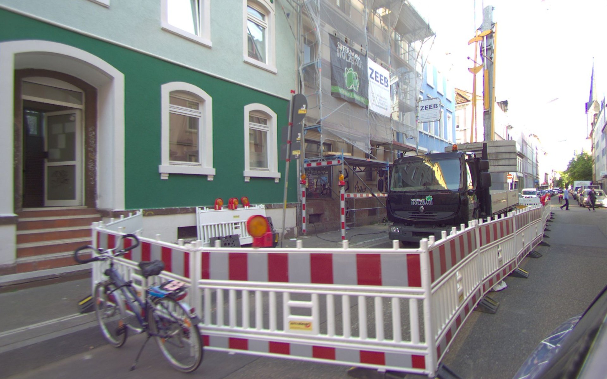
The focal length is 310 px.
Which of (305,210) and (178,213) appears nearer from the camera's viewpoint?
(178,213)

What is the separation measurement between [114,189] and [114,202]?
9.8 inches

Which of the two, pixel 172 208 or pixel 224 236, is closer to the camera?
pixel 172 208

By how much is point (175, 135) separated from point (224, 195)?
1.99 m

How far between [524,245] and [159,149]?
25.6ft

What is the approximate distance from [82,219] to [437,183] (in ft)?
27.4

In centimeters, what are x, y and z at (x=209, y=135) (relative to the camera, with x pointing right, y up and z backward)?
(-226, 123, -791)

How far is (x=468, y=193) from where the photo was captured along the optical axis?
7500mm

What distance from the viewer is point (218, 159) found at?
26.6ft

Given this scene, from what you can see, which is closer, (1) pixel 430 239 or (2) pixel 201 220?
(2) pixel 201 220

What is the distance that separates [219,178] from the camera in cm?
808

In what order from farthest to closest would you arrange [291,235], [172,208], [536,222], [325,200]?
[325,200] → [291,235] → [536,222] → [172,208]

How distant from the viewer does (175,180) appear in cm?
721

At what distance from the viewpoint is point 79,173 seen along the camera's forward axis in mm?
6824

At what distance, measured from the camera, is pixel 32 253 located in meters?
5.37

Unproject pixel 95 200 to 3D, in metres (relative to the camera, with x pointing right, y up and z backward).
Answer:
(-4.44, -0.30, -6.81)

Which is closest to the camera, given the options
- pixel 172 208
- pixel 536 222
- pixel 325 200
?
pixel 172 208

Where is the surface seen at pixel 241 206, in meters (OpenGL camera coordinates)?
(-1.58, -0.53, -8.51)

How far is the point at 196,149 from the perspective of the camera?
8002mm

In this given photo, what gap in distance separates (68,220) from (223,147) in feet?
11.9

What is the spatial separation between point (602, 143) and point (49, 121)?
92.8 meters

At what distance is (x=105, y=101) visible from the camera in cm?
663

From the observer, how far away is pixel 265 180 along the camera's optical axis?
30.5 ft
